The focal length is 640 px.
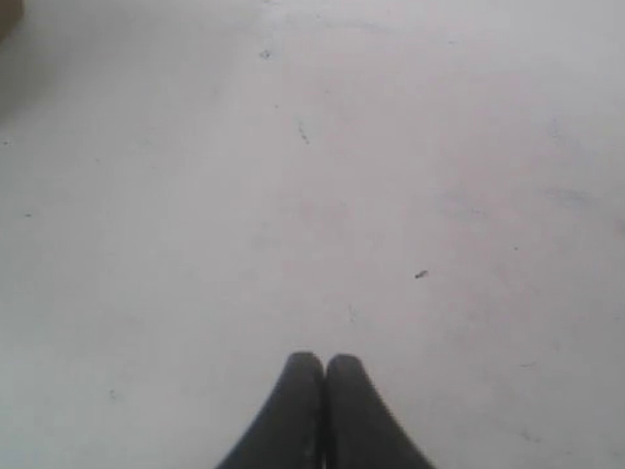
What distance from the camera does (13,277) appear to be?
278mm

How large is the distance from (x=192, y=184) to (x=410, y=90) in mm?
150

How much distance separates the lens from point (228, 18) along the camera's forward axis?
1.316ft

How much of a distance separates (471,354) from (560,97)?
0.656 ft

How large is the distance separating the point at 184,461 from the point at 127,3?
282 mm

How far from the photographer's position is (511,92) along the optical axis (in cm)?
39.7

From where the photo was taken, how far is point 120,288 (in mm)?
282

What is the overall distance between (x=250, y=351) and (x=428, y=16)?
27.5 cm

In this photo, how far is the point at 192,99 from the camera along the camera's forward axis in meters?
0.355

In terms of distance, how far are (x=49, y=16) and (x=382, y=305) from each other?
0.853 ft

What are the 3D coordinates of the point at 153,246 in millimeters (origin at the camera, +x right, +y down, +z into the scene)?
(-74, 6, 296)

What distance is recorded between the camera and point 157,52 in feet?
1.227

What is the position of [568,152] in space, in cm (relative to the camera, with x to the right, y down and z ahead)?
(15.0, -4.8, 37.2)

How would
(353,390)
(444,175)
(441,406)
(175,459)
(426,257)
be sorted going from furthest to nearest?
(444,175)
(426,257)
(441,406)
(175,459)
(353,390)

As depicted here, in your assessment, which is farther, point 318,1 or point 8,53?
point 318,1

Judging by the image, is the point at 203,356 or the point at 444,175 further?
the point at 444,175

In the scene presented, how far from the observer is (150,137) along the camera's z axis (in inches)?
13.17

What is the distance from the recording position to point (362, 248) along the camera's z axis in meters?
0.312

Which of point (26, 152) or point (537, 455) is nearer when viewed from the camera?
point (537, 455)

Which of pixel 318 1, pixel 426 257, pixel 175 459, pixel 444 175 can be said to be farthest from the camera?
pixel 318 1

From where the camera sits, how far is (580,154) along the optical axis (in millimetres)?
372

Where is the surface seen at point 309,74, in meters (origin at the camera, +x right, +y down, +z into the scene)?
(-0.002, -0.095, 0.381)

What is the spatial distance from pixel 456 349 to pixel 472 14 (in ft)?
0.850
